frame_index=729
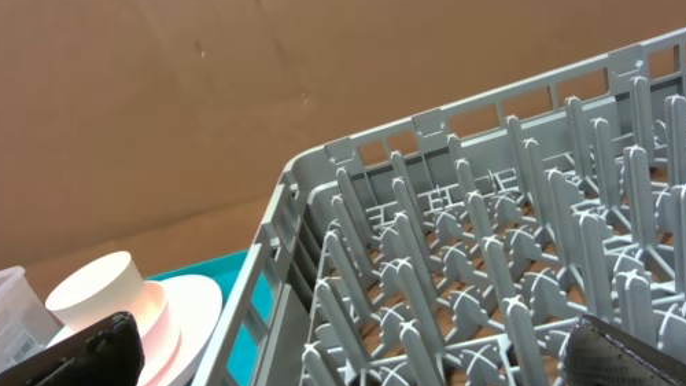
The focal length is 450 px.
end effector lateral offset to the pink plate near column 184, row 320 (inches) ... 6.0 left
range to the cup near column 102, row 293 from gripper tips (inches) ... 13.7
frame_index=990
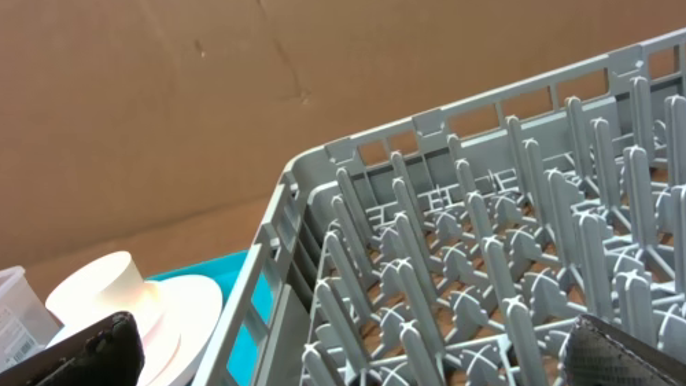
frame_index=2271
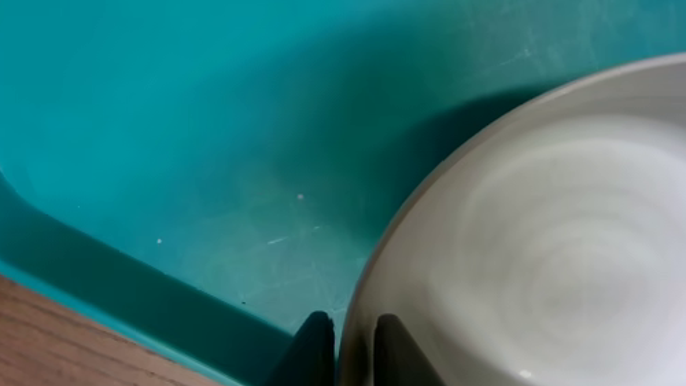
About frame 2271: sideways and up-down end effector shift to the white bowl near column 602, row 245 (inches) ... 2.5 right / 0.3 up
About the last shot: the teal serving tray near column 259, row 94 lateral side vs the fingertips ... left
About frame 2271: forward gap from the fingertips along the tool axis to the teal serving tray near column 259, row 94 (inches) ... 2.0
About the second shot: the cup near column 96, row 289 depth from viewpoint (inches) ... 14.7
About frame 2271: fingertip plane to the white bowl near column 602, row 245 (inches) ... 0.9
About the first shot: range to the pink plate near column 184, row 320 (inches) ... 15.7
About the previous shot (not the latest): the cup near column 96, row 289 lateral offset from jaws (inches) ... 8.5 left
